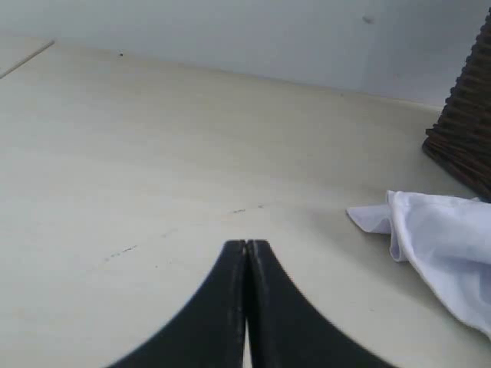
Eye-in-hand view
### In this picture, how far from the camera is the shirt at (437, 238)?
It's 33.4 cm away.

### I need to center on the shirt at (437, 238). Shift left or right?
right

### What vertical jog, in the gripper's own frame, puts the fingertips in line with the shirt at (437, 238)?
Go 10.4 cm down.

